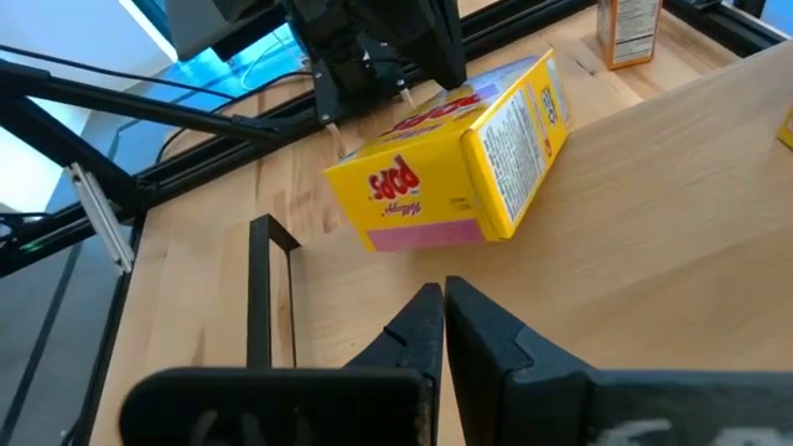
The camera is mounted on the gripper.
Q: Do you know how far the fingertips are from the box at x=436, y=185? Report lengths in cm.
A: 4.4
